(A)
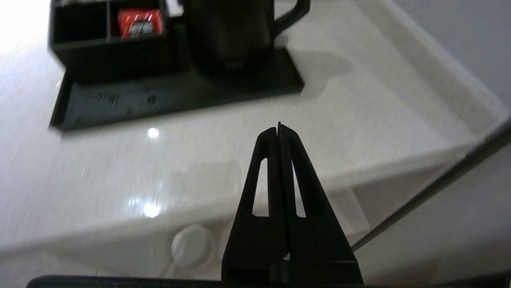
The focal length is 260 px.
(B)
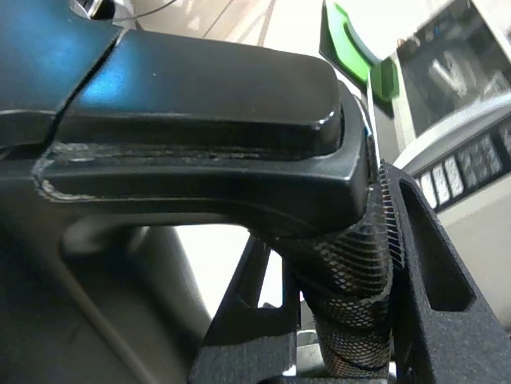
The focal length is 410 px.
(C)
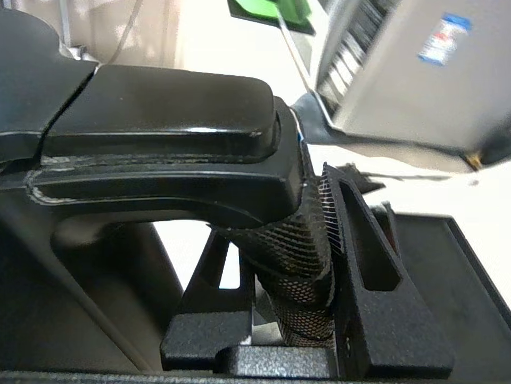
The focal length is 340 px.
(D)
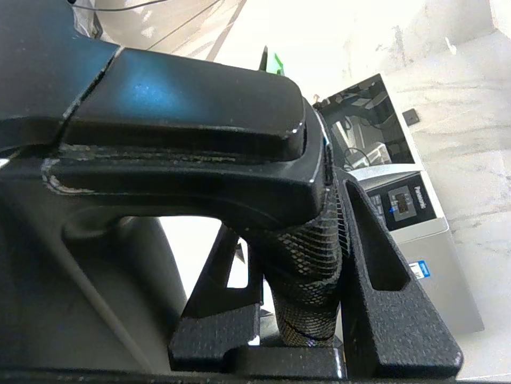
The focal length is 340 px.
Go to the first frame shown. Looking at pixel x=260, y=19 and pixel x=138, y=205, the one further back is pixel x=260, y=19.
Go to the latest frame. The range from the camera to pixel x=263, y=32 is 127.4cm.
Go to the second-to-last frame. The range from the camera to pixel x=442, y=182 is 56.9cm.
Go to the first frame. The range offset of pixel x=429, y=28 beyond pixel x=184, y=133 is 6.0cm.
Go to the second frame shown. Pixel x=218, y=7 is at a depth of 149.3cm.
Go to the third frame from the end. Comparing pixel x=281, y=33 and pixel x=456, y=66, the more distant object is pixel x=281, y=33.
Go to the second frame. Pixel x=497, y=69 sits 52.9cm from the camera.
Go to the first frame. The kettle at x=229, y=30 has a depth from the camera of 32.9cm.
